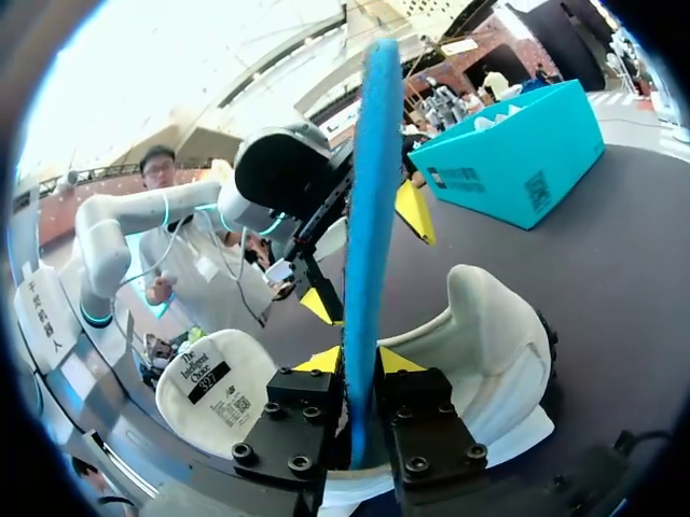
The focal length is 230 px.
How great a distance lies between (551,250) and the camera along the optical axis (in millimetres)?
187

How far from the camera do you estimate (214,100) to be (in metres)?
3.44

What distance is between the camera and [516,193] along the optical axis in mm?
221

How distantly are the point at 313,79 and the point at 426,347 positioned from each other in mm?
7186

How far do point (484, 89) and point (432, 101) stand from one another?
1490mm

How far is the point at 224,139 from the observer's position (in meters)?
4.67

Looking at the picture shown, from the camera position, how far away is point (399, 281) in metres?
0.37

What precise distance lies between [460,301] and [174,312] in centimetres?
211.7

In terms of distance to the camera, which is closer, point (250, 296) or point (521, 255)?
point (521, 255)

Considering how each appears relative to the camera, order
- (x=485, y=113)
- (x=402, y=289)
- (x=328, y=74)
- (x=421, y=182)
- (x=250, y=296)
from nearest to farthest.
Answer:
(x=402, y=289)
(x=485, y=113)
(x=250, y=296)
(x=421, y=182)
(x=328, y=74)

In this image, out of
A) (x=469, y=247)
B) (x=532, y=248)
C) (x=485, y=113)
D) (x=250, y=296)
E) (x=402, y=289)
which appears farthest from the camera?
(x=250, y=296)

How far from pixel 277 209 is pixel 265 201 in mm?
16

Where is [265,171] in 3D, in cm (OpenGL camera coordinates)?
(-7.7, 7.7, -16.4)

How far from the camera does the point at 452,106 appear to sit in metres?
3.12

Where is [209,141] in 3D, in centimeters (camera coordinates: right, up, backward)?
(-393.7, 323.8, -432.6)

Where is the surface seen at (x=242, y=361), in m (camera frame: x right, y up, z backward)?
(-0.073, -0.060, -0.118)

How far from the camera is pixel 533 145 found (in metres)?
0.19

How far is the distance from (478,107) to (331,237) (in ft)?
13.85

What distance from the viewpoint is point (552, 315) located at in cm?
14.1

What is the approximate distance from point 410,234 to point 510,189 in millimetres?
285

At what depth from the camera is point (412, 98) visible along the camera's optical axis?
218.06 inches

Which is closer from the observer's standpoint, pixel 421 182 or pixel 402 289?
pixel 402 289

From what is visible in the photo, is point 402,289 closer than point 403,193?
No
